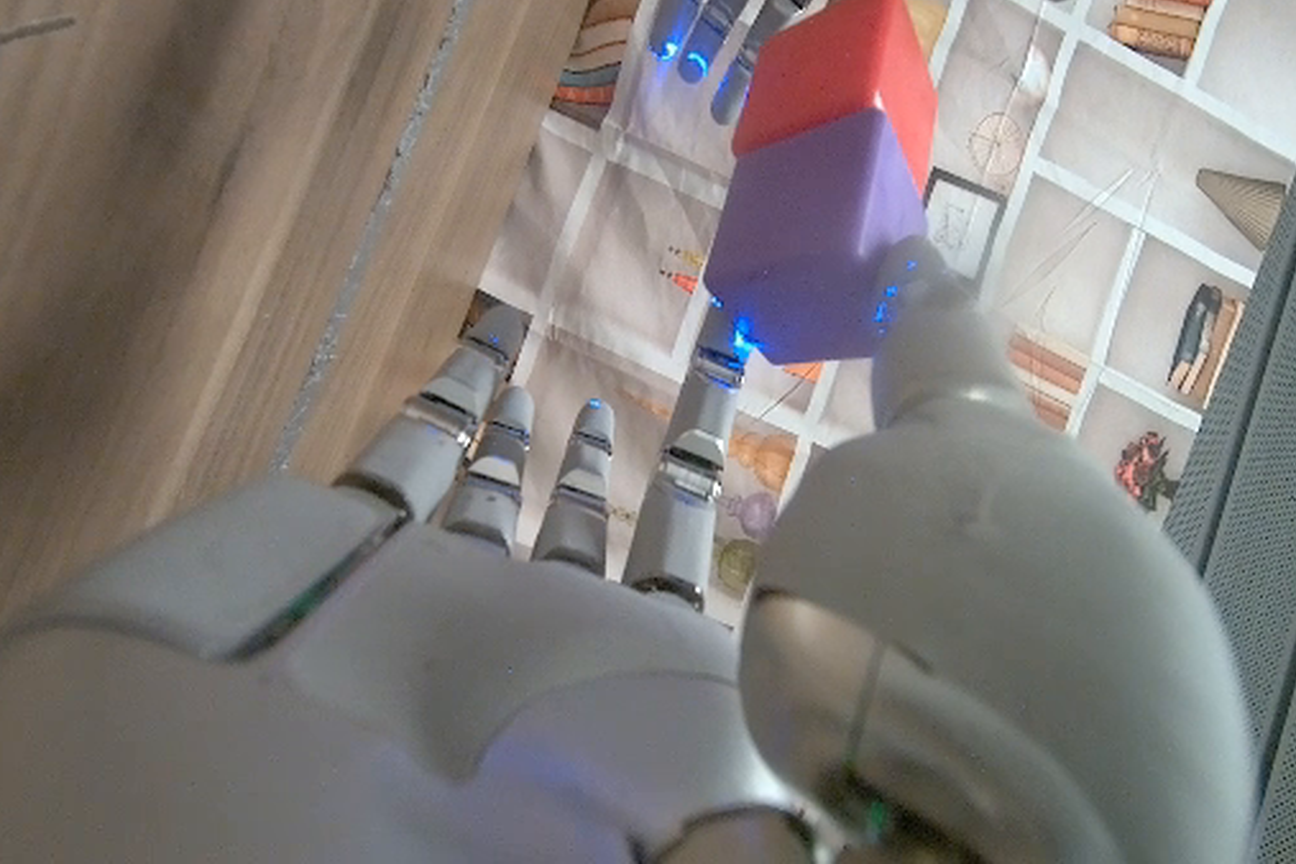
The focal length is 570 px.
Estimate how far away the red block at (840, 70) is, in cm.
14.2
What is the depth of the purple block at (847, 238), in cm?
13.1
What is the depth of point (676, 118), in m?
0.58
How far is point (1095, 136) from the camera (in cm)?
63.4
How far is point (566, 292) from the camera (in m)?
0.59
